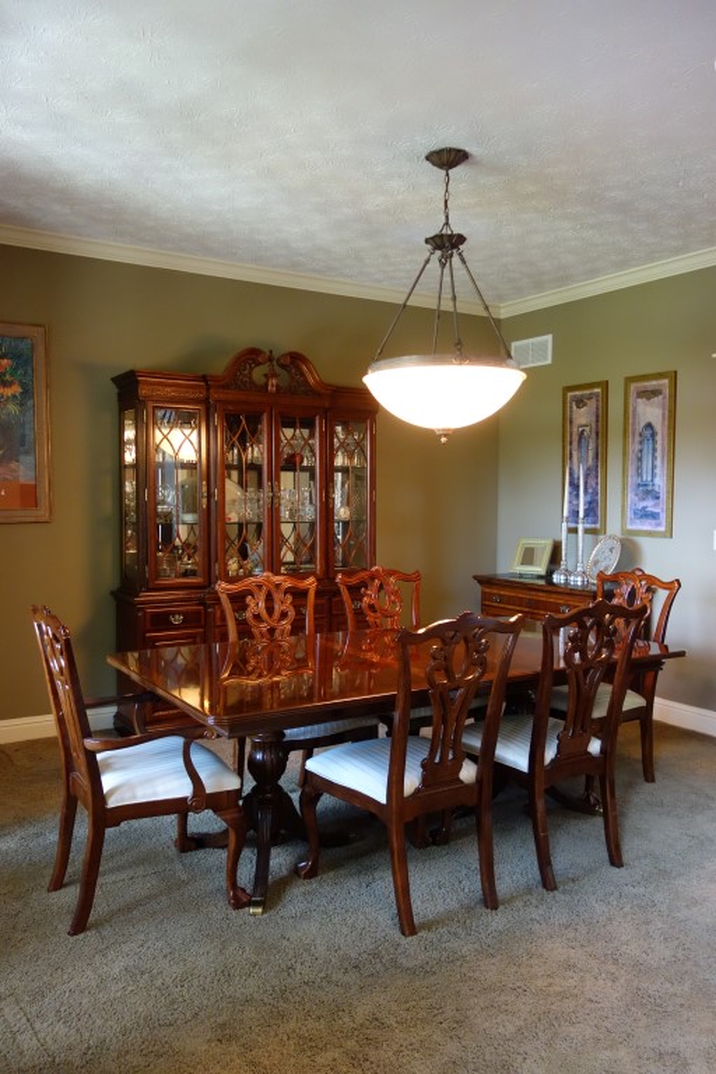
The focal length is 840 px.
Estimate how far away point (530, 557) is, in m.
5.78
